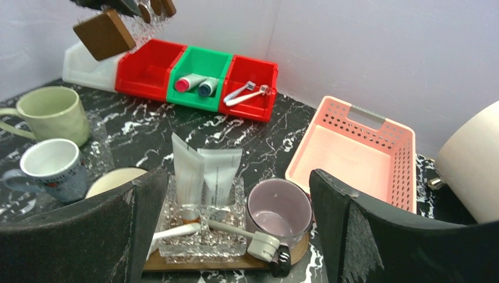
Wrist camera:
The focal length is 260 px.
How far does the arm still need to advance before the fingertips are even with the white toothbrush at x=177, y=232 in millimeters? 23 mm
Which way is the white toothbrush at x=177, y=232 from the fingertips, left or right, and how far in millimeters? left by 71 mm
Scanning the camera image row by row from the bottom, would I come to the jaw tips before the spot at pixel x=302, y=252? no
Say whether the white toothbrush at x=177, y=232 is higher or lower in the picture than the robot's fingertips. lower
